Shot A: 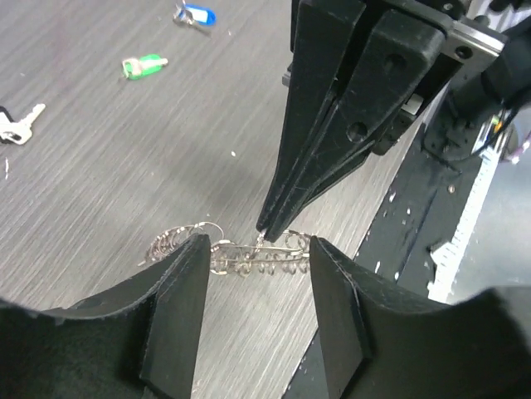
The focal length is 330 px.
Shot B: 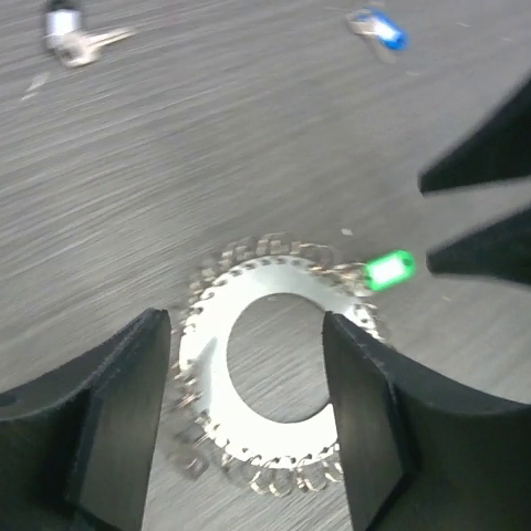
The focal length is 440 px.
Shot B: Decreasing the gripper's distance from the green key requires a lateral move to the right.
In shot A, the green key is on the left.
